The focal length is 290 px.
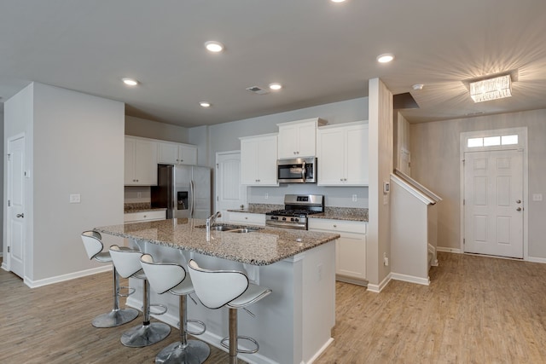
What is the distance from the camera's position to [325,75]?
350 centimetres

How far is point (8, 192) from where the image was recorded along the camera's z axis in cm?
450

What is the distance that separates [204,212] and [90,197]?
89.9 inches

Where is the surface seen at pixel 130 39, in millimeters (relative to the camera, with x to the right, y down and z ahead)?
(-1285, -1281, 2648)

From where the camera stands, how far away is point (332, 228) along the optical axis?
13.1 ft

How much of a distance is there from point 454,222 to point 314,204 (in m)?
3.05

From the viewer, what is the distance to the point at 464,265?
4859 mm

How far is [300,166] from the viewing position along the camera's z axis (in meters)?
4.64

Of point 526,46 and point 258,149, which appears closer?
point 526,46

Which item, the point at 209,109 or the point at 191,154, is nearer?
the point at 209,109

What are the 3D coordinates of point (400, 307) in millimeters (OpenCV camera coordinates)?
(1386, 1363, 3201)

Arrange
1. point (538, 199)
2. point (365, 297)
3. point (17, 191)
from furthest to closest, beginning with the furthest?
point (538, 199) → point (17, 191) → point (365, 297)

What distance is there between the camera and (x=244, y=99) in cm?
453

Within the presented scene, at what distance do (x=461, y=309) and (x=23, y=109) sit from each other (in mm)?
5950

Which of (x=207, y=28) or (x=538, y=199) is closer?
(x=207, y=28)

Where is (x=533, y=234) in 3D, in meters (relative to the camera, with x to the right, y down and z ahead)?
(4.50, 0.90, 5.09)

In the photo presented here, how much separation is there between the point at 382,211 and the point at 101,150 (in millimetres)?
4089

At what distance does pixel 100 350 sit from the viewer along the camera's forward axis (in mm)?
2375

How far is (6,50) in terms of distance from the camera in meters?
2.88

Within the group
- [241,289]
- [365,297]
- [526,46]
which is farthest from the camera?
[365,297]

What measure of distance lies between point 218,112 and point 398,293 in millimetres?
4022

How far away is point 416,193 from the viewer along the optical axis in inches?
156

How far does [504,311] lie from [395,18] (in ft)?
10.3
